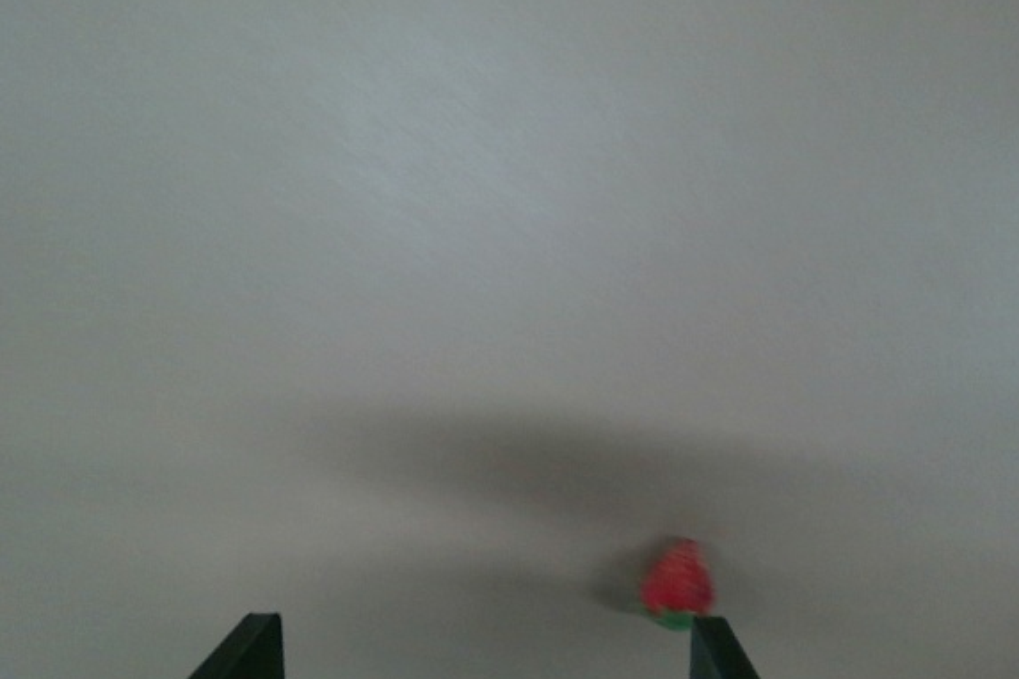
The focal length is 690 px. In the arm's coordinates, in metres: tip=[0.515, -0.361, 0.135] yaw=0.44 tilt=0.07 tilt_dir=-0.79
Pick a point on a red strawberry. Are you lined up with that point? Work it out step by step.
Red strawberry: at (678, 592)
Going straight down, the gripper lands at: (500, 465)
Error right in the picture ~ 0.074 m
Error up in the picture ~ -0.054 m
Picture right, in the arm's axes = (cos(yaw), sin(yaw)) = (cos(0.44), sin(0.44)) = (0.905, 0.426)
Picture up, in the arm's axes = (-sin(yaw), cos(yaw)) = (-0.426, 0.905)
Move = error right * picture right + error up * picture up = 0.074 * (0.905, 0.426) + (-0.054) * (-0.426, 0.905) = (0.090, -0.017) m
Goal = tip + move = (0.515, -0.361) + (0.090, -0.017) = (0.605, -0.378) m
Distance to move = sqrt(0.090**2 + (-0.017)**2) = 0.092 m
Lined up (within 0.02 m)? 0.092 >= 0.02, so no
